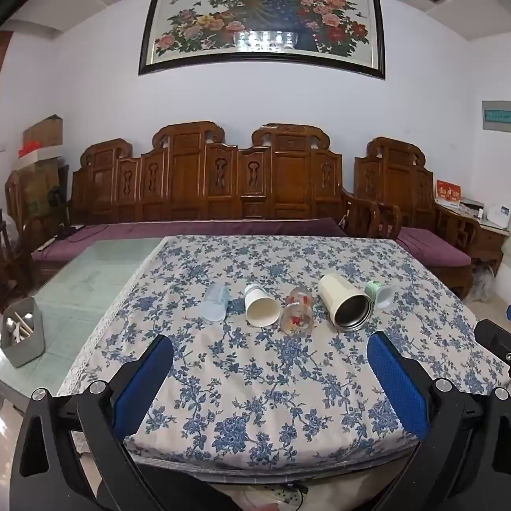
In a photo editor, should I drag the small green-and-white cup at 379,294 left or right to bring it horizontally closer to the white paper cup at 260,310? Left.
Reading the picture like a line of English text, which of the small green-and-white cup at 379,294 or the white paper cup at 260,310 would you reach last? The small green-and-white cup.
